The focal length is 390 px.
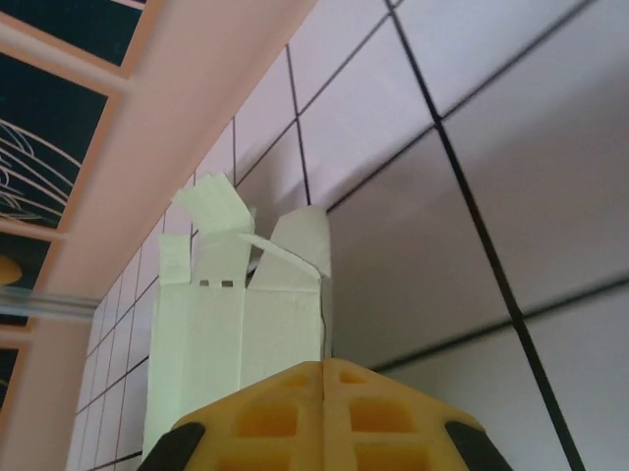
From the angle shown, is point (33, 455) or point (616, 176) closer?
point (616, 176)

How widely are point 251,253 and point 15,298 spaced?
747 millimetres

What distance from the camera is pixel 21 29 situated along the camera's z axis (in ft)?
1.157

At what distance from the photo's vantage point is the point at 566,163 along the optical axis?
13.5cm

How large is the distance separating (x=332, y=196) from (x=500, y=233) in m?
0.112

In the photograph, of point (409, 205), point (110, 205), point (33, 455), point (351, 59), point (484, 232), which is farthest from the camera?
point (33, 455)

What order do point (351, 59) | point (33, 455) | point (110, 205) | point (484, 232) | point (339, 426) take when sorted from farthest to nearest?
1. point (33, 455)
2. point (110, 205)
3. point (351, 59)
4. point (484, 232)
5. point (339, 426)

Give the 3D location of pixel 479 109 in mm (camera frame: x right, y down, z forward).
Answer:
(73, -57, 170)

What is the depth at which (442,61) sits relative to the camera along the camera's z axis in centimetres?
19.4

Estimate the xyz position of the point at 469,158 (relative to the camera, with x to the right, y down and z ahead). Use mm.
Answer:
(67, -35, 168)

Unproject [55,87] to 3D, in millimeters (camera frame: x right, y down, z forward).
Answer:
(-272, -160, 404)

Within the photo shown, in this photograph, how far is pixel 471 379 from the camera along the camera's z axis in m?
0.144

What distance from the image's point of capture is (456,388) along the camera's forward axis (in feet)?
0.484

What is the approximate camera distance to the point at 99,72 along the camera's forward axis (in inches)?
15.49

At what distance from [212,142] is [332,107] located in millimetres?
236

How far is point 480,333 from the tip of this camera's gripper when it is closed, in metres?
0.080

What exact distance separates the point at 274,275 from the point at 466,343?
91 mm

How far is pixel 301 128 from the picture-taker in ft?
0.960

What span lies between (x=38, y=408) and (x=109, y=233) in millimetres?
382

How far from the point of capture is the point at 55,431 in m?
0.710

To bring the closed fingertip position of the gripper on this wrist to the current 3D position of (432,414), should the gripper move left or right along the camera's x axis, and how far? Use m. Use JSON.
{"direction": "right", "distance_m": 0.018}

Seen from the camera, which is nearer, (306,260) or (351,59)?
(306,260)

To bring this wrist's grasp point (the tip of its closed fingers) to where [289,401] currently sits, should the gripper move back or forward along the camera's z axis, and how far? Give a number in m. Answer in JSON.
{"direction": "back", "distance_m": 0.022}

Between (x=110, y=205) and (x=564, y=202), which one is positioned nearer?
(x=564, y=202)

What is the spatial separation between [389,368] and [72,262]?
2.326ft

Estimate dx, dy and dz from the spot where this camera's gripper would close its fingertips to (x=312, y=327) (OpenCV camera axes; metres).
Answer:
(-0.003, 0.003, 0.071)

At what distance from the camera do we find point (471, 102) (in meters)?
0.174
